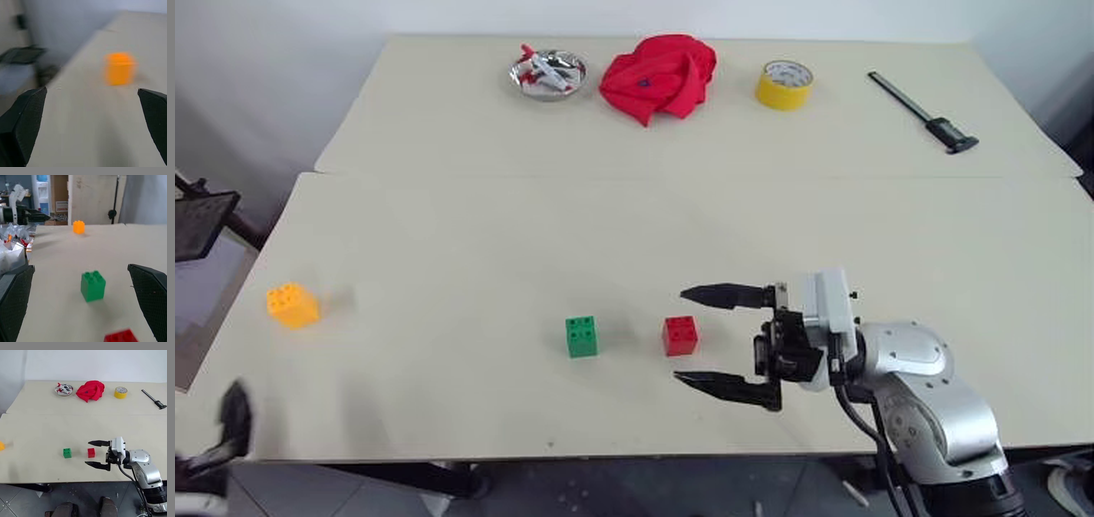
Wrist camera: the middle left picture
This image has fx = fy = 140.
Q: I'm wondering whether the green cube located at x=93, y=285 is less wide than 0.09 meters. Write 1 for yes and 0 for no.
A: 1
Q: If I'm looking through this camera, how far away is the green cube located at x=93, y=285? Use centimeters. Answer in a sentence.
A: The depth of the green cube located at x=93, y=285 is 22.9 centimeters.
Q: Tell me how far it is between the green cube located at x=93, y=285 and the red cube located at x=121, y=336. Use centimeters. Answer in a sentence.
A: In the real scene, the green cube located at x=93, y=285 and the red cube located at x=121, y=336 are separated by 9.2 centimeters, point to point.
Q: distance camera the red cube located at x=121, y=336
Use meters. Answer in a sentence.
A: The distance between the lens and the red cube located at x=121, y=336 is 0.148 meters.
